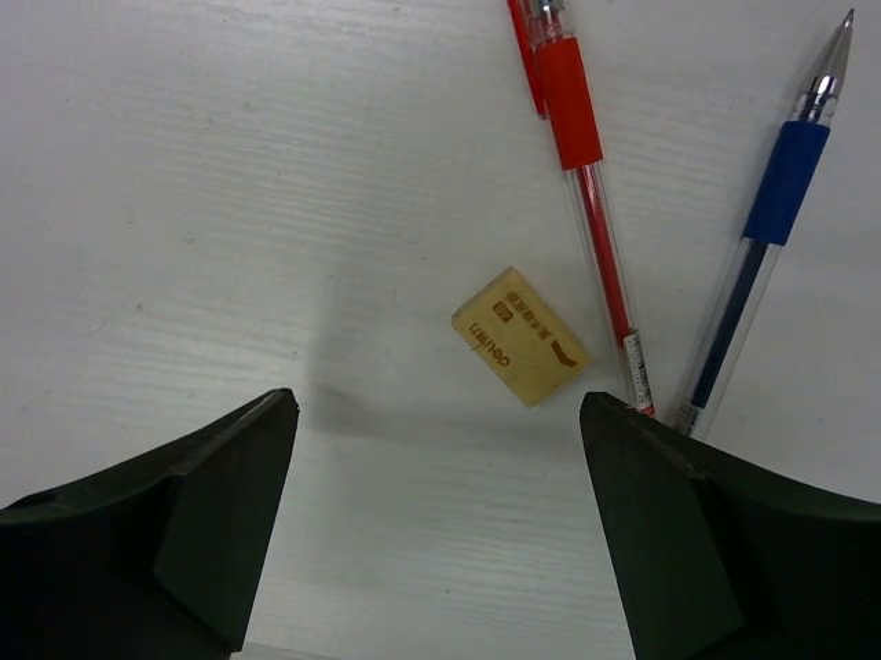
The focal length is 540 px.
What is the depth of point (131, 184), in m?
0.147
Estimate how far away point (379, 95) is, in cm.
13.7
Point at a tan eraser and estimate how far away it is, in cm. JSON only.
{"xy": [522, 337], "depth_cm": 14.1}
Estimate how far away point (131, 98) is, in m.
0.141
